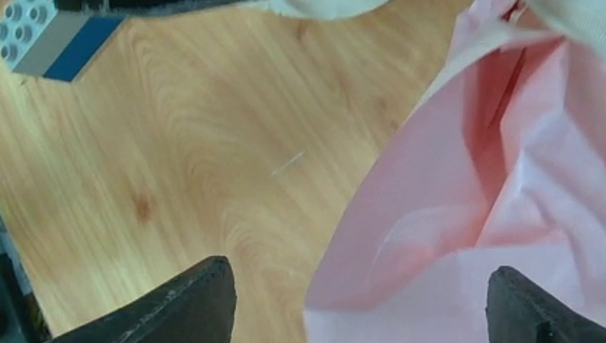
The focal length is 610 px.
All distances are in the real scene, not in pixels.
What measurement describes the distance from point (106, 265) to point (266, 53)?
16.6 cm

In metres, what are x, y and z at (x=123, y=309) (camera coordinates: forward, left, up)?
(0.113, 0.032, -0.025)

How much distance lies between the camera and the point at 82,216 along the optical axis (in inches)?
15.70

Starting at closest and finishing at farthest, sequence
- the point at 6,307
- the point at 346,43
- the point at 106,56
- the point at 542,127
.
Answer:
the point at 542,127 < the point at 346,43 < the point at 106,56 < the point at 6,307

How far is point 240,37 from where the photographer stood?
33.2 centimetres

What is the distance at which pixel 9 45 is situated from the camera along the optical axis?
14.67 inches

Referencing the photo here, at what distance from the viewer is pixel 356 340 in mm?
182

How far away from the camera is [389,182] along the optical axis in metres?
0.199

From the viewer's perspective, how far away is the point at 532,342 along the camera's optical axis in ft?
0.311

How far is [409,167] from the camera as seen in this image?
0.200 meters

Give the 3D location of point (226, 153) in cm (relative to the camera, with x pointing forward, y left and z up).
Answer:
(33.5, 3.9, 0.9)

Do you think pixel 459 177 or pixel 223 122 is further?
pixel 223 122

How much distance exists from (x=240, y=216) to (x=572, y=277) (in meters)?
0.189

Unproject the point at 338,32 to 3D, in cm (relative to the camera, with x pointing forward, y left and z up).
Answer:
(29.8, -1.8, 6.7)

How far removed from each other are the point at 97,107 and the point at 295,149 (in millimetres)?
149

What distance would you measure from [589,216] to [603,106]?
3.7cm

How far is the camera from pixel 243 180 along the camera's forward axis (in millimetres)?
328

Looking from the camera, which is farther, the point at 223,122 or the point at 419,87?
the point at 223,122

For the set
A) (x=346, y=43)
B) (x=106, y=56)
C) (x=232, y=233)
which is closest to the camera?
(x=346, y=43)

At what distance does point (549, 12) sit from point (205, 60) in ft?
0.671

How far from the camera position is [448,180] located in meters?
0.202

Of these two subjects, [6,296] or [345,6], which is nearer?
[345,6]

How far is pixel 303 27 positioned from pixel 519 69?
13.4 cm
